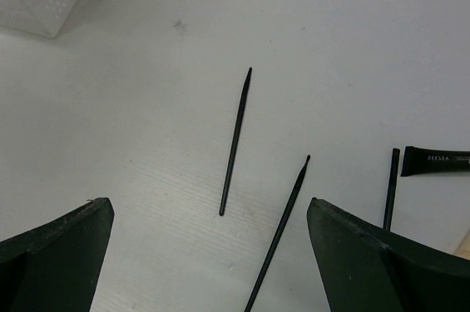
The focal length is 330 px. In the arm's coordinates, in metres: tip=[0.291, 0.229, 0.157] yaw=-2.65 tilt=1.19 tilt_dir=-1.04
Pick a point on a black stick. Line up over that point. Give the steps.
Black stick: at (292, 198)
Spot straight below the gripper: (229, 239)
Error right in the picture ~ 0.059 m
Error up in the picture ~ 0.035 m
Picture right, in the arm's axes = (cos(yaw), sin(yaw)) = (cos(-2.65), sin(-2.65)) = (-0.882, -0.472)
Picture up, in the arm's axes = (-sin(yaw), cos(yaw)) = (0.472, -0.882)
Move = error right * picture right + error up * picture up = 0.059 * (-0.882, -0.472) + 0.035 * (0.472, -0.882) = (-0.036, -0.059) m
Target = tip + move = (0.291, 0.229) + (-0.036, -0.059) = (0.255, 0.170) m
Distance to move = sqrt((-0.036)**2 + (-0.059)**2) = 0.069 m
Lined up before moving (within 0.02 m)? 0.069 >= 0.02, so no
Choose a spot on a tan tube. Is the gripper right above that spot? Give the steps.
Tan tube: at (468, 246)
Spot straight below the gripper: (229, 239)
Error right in the picture ~ 0.195 m
Error up in the picture ~ -0.009 m
Picture right, in the arm's axes = (cos(yaw), sin(yaw)) = (cos(-2.65), sin(-2.65)) = (-0.882, -0.472)
Picture up, in the arm's axes = (-sin(yaw), cos(yaw)) = (0.472, -0.882)
Move = error right * picture right + error up * picture up = 0.195 * (-0.882, -0.472) + (-0.009) * (0.472, -0.882) = (-0.176, -0.084) m
Target = tip + move = (0.291, 0.229) + (-0.176, -0.084) = (0.115, 0.145) m
Distance to move = sqrt((-0.176)**2 + (-0.084)**2) = 0.195 m
Lined up (within 0.02 m)? 0.195 >= 0.02, so no
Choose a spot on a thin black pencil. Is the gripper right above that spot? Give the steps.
Thin black pencil: at (390, 197)
Spot straight below the gripper: (229, 239)
Error right in the picture ~ 0.144 m
Error up in the picture ~ 0.034 m
Picture right, in the arm's axes = (cos(yaw), sin(yaw)) = (cos(-2.65), sin(-2.65)) = (-0.882, -0.472)
Picture up, in the arm's axes = (-sin(yaw), cos(yaw)) = (0.472, -0.882)
Move = error right * picture right + error up * picture up = 0.144 * (-0.882, -0.472) + 0.034 * (0.472, -0.882) = (-0.111, -0.098) m
Target = tip + move = (0.291, 0.229) + (-0.111, -0.098) = (0.180, 0.131) m
Distance to move = sqrt((-0.111)**2 + (-0.098)**2) = 0.148 m
Lined up (within 0.02 m)? 0.148 >= 0.02, so no
